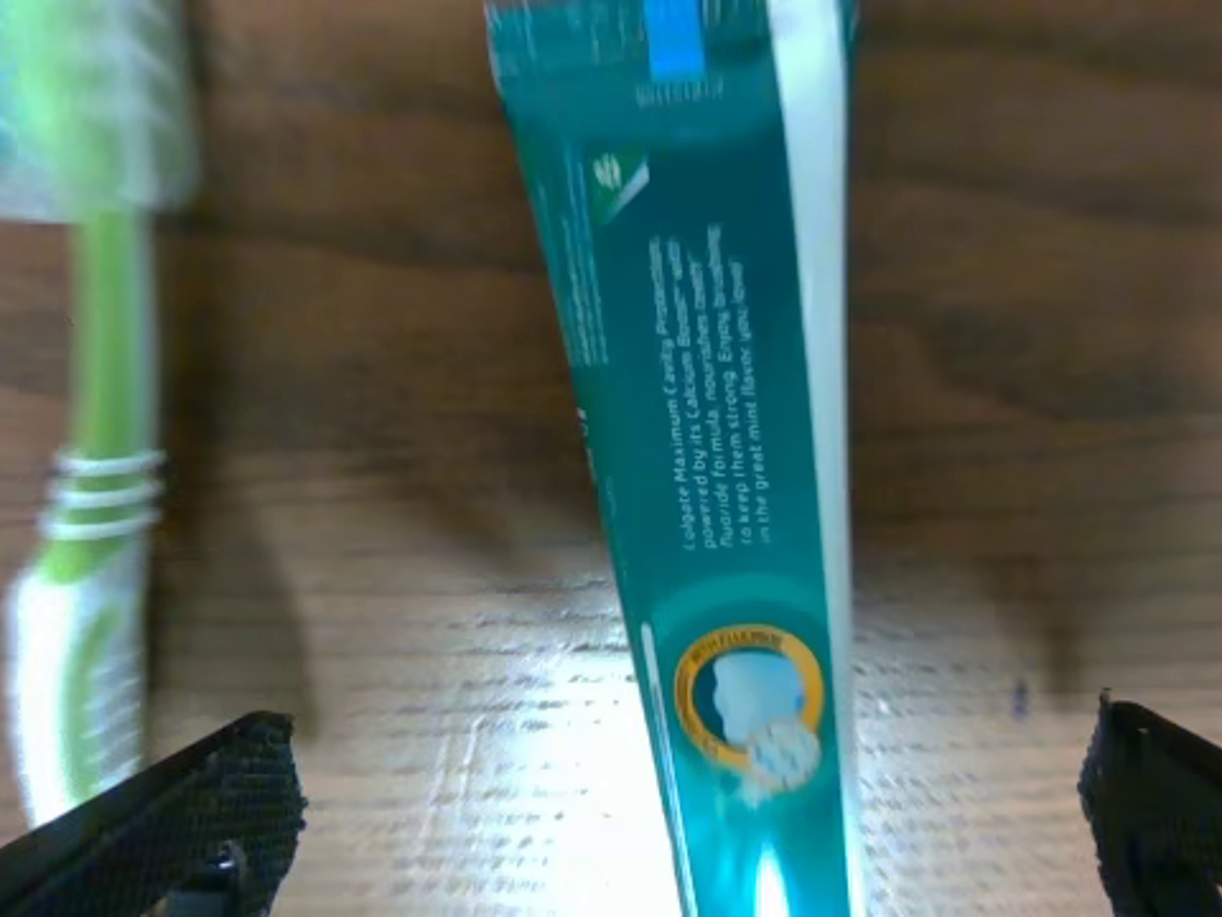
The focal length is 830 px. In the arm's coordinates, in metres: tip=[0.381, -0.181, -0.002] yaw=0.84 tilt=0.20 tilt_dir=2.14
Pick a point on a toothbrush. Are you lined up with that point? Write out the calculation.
Toothbrush: pixel (95, 52)
Where the gripper would land: (667, 753)
Gap right in the picture ≈ -0.047 m
Gap up in the picture ≈ 0.072 m
Picture right, in the arm's axes = (cos(yaw), sin(yaw)) = (cos(0.84), sin(0.84)) = (0.667, 0.745)
Picture up, in the arm's axes = (-sin(yaw), cos(yaw)) = (-0.745, 0.667)
Move = gap right × picture right + gap up × picture up = -0.047 × (0.667, 0.745) + 0.072 × (-0.745, 0.667) = (-0.085, 0.013) m
New position = tip + move = (0.381, -0.181) + (-0.085, 0.013) = (0.296, -0.168) m
Length of the move = √((-0.085)² + 0.013²) = 0.086 m
Lined up (within 0.02 m)? 0.086 ≥ 0.02, so no
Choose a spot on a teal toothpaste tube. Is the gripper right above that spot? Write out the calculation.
Teal toothpaste tube: pixel (673, 98)
Where the gripper would land: (667, 753)
Gap right in the picture ≈ 0.000 m
Gap up in the picture ≈ 0.069 m
Picture right, in the arm's axes = (cos(yaw), sin(yaw)) = (cos(0.84), sin(0.84)) = (0.667, 0.745)
Picture up, in the arm's axes = (-sin(yaw), cos(yaw)) = (-0.745, 0.667)
Move = gap right × picture right + gap up × picture up = 0.000 × (0.667, 0.745) + 0.069 × (-0.745, 0.667) = (-0.051, 0.046) m
New position = tip + move = (0.381, -0.181) + (-0.051, 0.046) = (0.330, -0.135) m
Length of the move = √((-0.051)² + 0.046²) = 0.069 m
Lined up (within 0.02 m)? 0.069 ≥ 0.02, so no
